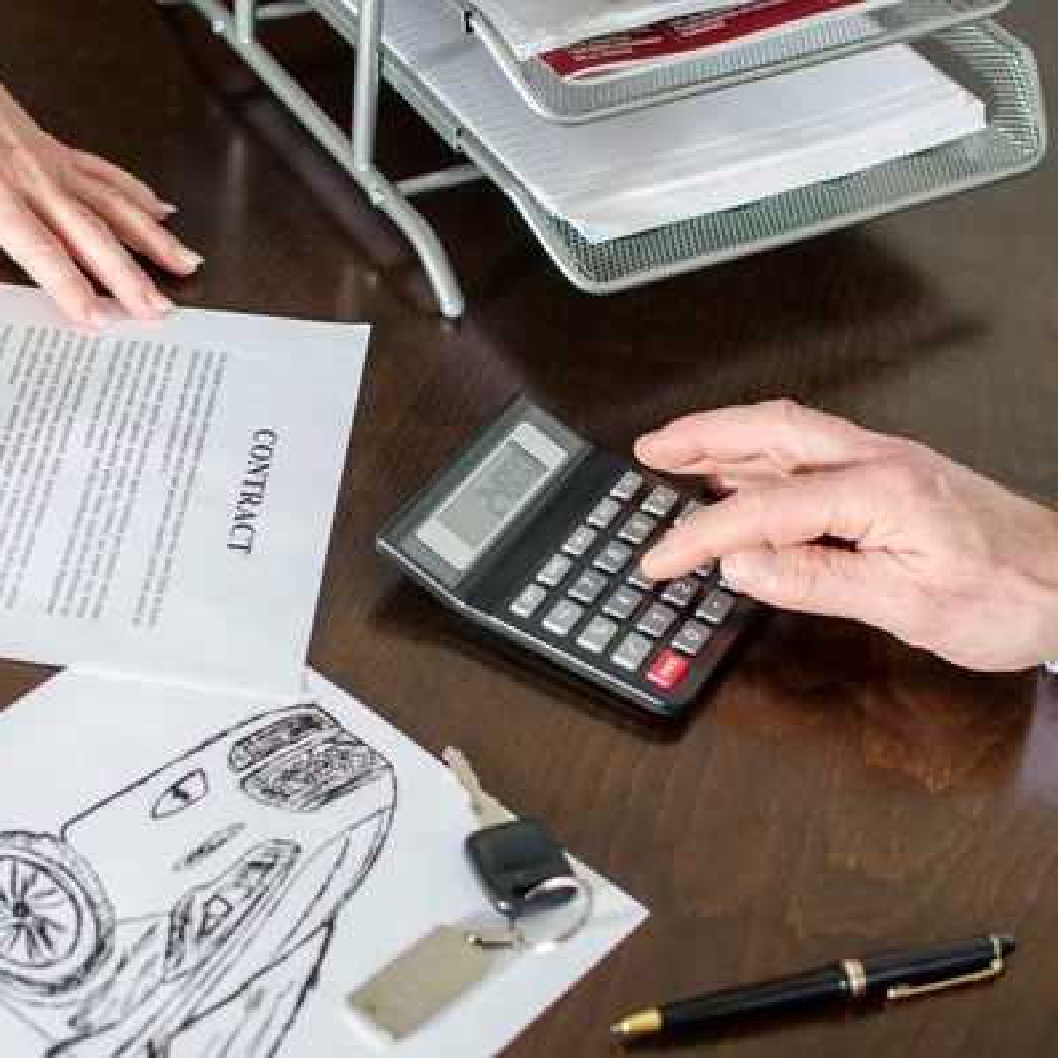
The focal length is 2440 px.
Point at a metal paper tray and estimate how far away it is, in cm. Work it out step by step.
Location: (832, 198)
Edge pixels: (555, 262), (1040, 107)
Apparent size = sqrt((1040 - 555)**2 + (262 - 107)**2) = 509 px
True size ~ 21.7 cm
Distance from the camera = focal length * true size / apparent size = 2440 * 21.7 / 509 = 104.0 cm
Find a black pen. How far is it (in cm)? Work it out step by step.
Location: (832, 987)
Edge pixels: (608, 1030), (1008, 950)
Apparent size = sqrt((1008 - 608)**2 + (1030 - 950)**2) = 408 px
True size ~ 13.3 cm
Distance from the camera = focal length * true size / apparent size = 2440 * 13.3 / 408 = 79.5 cm
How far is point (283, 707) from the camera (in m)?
0.866
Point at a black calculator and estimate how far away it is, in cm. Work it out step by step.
Location: (568, 560)
Edge pixels: (438, 475), (723, 662)
Apparent size = sqrt((723 - 438)**2 + (662 - 475)**2) = 341 px
True size ~ 12.6 cm
Distance from the camera = focal length * true size / apparent size = 2440 * 12.6 / 341 = 90.2 cm
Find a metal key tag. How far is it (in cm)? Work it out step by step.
Location: (419, 982)
Edge pixels: (366, 1019), (475, 944)
Apparent size = sqrt((475 - 366)**2 + (1019 - 944)**2) = 132 px
True size ~ 4.3 cm
Distance from the camera = focal length * true size / apparent size = 2440 * 4.3 / 132 = 79.5 cm
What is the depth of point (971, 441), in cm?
98.5
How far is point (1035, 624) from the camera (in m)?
0.876
